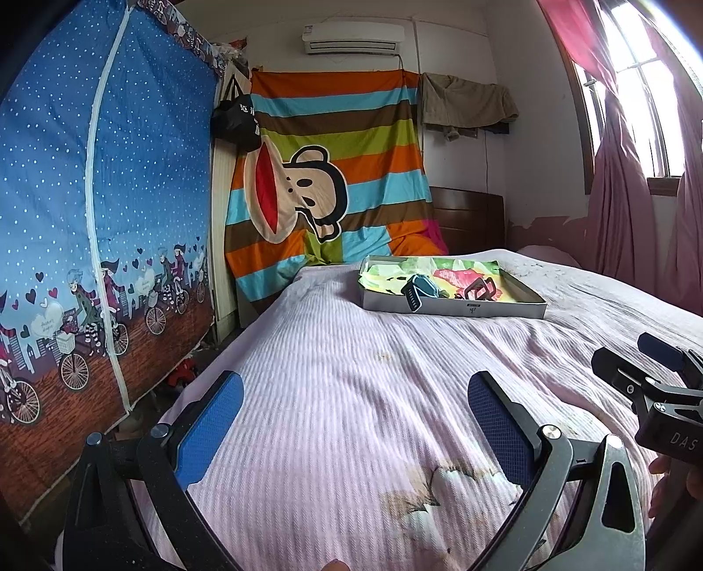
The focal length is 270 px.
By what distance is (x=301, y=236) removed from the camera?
140.9cm

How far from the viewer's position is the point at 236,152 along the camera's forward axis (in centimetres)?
133.4

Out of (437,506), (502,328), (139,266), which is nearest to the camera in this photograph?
(437,506)

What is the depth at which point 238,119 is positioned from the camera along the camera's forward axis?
101.9 centimetres

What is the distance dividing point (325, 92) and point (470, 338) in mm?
1935

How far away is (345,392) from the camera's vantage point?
0.682ft

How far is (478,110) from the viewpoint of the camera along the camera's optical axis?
153.9cm

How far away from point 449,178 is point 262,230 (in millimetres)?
1371

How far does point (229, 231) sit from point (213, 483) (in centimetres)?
147.9

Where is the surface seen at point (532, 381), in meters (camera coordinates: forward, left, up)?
(0.239, -0.198, -0.095)

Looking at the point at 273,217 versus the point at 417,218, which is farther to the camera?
the point at 417,218

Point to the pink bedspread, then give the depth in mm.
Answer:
(352, 395), 204 mm

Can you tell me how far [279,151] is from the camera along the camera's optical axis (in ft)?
4.858

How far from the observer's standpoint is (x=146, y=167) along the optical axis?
23.35 inches

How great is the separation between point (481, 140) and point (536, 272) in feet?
5.536

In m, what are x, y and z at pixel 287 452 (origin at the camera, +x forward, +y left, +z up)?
(0.140, 0.040, -0.095)

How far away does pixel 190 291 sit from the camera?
0.929 m

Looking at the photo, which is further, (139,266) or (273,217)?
(273,217)
